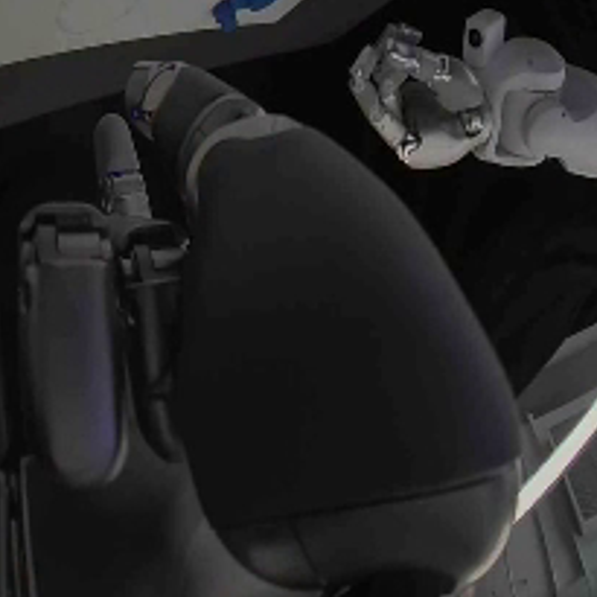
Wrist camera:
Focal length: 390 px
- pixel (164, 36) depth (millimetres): 298
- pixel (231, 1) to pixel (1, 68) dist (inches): 8
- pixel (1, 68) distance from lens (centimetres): 18
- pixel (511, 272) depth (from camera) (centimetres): 110
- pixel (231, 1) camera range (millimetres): 283
